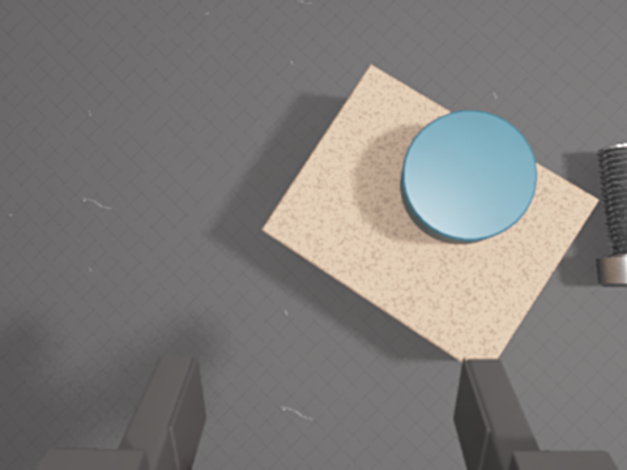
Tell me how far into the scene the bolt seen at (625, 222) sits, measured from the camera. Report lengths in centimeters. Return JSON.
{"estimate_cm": 25.4}
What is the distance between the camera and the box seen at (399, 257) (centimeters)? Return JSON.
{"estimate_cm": 23.9}
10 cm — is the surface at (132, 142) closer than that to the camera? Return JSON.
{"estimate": false}
